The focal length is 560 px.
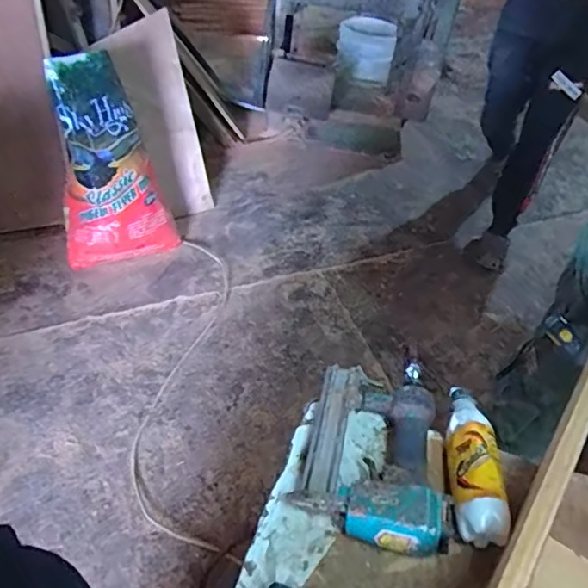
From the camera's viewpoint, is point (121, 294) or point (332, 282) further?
point (332, 282)

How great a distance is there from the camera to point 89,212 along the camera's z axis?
1880 mm

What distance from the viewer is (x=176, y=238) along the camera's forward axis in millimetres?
2055

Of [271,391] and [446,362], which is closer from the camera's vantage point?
[271,391]

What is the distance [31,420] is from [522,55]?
6.775 feet

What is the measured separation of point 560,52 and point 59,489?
2.116 metres

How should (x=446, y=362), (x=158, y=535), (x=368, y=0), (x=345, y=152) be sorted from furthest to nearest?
(x=345, y=152) → (x=368, y=0) → (x=446, y=362) → (x=158, y=535)

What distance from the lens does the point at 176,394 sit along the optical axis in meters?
1.648

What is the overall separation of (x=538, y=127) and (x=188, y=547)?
189.9cm

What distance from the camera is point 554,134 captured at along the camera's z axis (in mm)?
2074

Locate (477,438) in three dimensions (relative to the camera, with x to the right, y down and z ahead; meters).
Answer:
(0.211, 0.167, 0.640)

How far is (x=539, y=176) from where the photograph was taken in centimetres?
213.3

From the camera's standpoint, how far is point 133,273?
1.976 meters

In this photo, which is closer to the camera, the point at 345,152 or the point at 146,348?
the point at 146,348

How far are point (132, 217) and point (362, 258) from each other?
88.2 centimetres

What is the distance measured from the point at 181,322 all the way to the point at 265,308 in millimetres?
294

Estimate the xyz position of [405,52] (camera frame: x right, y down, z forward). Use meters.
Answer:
(0.513, -1.113, 2.569)

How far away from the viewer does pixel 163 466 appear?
1.473 m

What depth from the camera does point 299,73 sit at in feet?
7.866

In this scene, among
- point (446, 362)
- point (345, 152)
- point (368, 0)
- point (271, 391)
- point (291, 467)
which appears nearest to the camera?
point (291, 467)

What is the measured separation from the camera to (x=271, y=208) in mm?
2315

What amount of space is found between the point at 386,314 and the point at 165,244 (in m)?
0.841

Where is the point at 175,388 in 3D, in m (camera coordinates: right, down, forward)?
(-0.355, 0.283, 1.663)
